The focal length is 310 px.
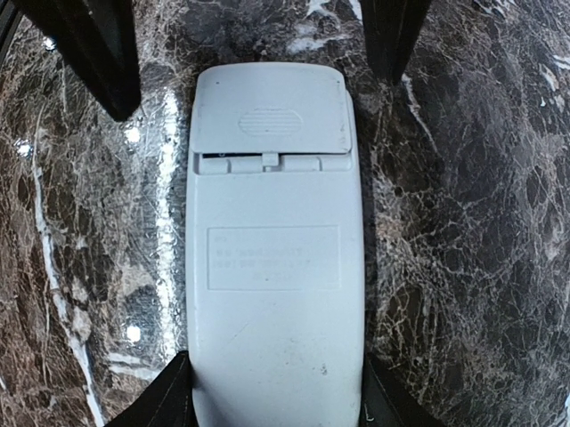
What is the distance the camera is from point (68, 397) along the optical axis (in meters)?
0.099

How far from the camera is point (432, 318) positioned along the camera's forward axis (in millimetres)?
97

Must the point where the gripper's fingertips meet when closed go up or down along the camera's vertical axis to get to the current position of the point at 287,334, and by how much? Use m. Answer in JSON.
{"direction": "up", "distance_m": 0.018}

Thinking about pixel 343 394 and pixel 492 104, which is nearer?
pixel 343 394

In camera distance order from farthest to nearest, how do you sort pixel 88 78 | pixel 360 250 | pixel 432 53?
1. pixel 432 53
2. pixel 360 250
3. pixel 88 78

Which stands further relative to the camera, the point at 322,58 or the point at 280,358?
the point at 322,58

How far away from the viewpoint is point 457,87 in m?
0.108

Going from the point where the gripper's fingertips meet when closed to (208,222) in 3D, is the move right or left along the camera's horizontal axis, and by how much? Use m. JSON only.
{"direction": "left", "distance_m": 0.020}

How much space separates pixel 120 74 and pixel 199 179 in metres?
0.039

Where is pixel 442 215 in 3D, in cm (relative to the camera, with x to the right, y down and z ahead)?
(6.1, 0.1, 10.2)

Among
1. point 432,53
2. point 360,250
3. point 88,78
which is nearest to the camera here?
point 88,78

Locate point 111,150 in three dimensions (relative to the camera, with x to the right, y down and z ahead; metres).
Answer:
(-0.069, -0.026, 0.113)

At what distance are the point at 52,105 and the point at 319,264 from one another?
0.485ft

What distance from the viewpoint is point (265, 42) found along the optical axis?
11.5 cm

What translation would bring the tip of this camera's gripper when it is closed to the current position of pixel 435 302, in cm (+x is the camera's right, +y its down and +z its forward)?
(5.7, -2.0, 0.4)

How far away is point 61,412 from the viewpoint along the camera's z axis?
9.8 centimetres

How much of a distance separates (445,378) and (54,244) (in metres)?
0.170

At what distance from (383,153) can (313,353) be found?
7.3 cm

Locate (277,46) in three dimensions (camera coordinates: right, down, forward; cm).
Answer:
(0.0, -7.0, 11.5)

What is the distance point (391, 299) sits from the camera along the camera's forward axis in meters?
0.099

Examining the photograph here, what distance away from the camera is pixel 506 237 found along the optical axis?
99mm

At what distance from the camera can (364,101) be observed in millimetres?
109

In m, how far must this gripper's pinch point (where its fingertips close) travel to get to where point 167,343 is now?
0.042

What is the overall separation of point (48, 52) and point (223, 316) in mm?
175

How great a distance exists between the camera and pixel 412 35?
0.201 ft

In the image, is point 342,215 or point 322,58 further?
point 322,58

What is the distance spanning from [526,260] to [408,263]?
0.058 m
